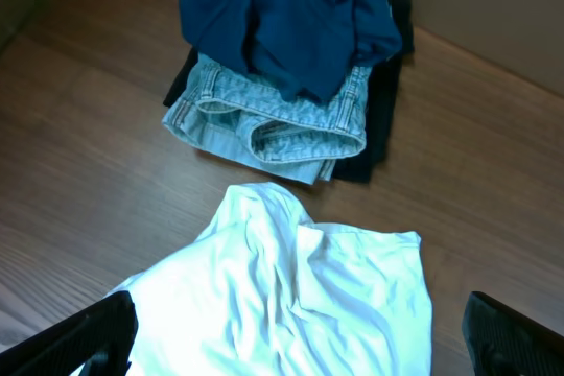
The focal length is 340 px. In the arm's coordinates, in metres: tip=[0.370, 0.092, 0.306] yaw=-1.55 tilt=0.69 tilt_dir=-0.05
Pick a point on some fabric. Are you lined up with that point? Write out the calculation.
Fabric: at (286, 137)
Where the gripper would land if lowered vertically: (285, 278)
Gap right in the image ≈ -0.002 m
Gap up in the image ≈ 0.159 m
Image right, in the arm's axes = (cos(yaw), sin(yaw)) = (cos(-1.55), sin(-1.55)) = (0.021, -1.000)
Image up, in the arm's axes = (-sin(yaw), cos(yaw)) = (1.000, 0.021)
Move = gap right × image right + gap up × image up = -0.002 × (0.021, -1.000) + 0.159 × (1.000, 0.021) = (0.159, 0.005) m
New position = tip + move = (0.370, 0.092) + (0.159, 0.005) = (0.529, 0.097) m
Length of the move = √(0.159² + 0.005²) = 0.159 m
Lined up (within 0.02 m)? 0.159 ≥ 0.02, so no
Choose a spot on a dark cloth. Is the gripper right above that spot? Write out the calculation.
Dark cloth: at (354, 167)
Where the gripper would land if lowered vertically: (285, 278)
Gap right in the image ≈ 0.084 m
Gap up in the image ≈ 0.133 m
Image right, in the arm's axes = (cos(yaw), sin(yaw)) = (cos(-1.55), sin(-1.55)) = (0.021, -1.000)
Image up, in the arm's axes = (-sin(yaw), cos(yaw)) = (1.000, 0.021)
Move = gap right × image right + gap up × image up = 0.084 × (0.021, -1.000) + 0.133 × (1.000, 0.021) = (0.135, -0.081) m
New position = tip + move = (0.370, 0.092) + (0.135, -0.081) = (0.505, 0.011) m
Length of the move = √(0.135² + (-0.081)²) = 0.157 m
Lined up (within 0.02 m)? 0.157 ≥ 0.02, so no
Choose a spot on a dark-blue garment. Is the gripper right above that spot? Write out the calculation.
Dark-blue garment: at (296, 41)
Where the gripper would land if lowered vertically: (285, 278)
Gap right in the image ≈ 0.005 m
Gap up in the image ≈ 0.240 m
Image right, in the arm's axes = (cos(yaw), sin(yaw)) = (cos(-1.55), sin(-1.55)) = (0.021, -1.000)
Image up, in the arm's axes = (-sin(yaw), cos(yaw)) = (1.000, 0.021)
Move = gap right × image right + gap up × image up = 0.005 × (0.021, -1.000) + 0.240 × (1.000, 0.021) = (0.240, 0.000) m
New position = tip + move = (0.370, 0.092) + (0.240, 0.000) = (0.610, 0.092) m
Length of the move = √(0.240² + 0.000²) = 0.240 m
Lined up (within 0.02 m)? 0.240 ≥ 0.02, so no
